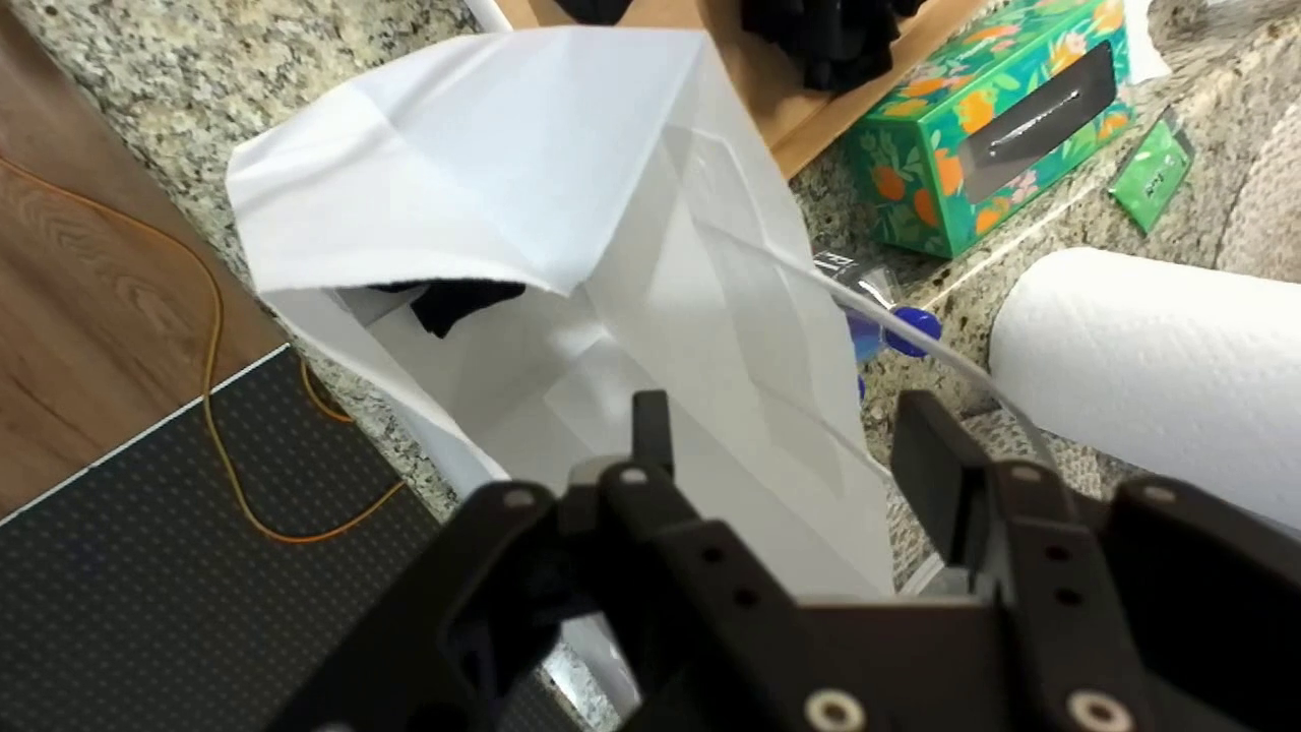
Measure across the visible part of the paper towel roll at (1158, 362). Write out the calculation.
Physical size ≈ 14.4 cm
Edge pixels: (1140, 466), (1175, 264)
Size in pixels = √((1175 − 1140)² + (466 − 264)²) = 205 px
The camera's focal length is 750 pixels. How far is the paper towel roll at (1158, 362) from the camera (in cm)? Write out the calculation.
Distance from the camera = focal length × physical size ÷ size in pixels = 750 × 14.4 ÷ 205 = 52.7 cm
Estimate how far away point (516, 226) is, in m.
0.201
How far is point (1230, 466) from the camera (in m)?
0.467
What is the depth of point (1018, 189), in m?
0.591
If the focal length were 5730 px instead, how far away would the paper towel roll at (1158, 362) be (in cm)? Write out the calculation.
Distance from the camera = focal length × physical size ÷ size in pixels = 5730 × 14.4 ÷ 205 = 402.5 cm
